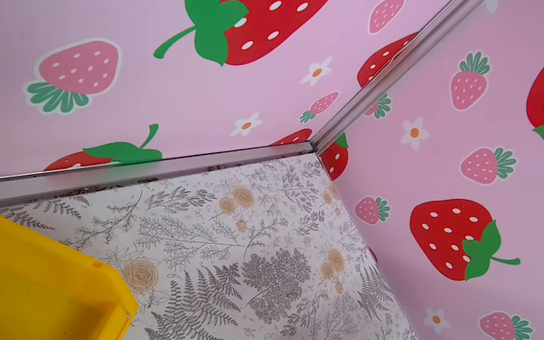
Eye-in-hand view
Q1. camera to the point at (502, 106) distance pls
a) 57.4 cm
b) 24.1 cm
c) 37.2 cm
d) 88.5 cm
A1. a)

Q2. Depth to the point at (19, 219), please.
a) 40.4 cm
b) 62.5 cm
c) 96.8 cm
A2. a)

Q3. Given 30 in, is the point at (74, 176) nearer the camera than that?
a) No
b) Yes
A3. b)

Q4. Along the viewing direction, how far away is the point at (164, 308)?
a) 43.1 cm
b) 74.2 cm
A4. a)

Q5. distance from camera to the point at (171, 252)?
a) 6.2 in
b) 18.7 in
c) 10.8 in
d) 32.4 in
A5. b)

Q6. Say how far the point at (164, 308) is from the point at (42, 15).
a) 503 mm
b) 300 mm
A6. b)

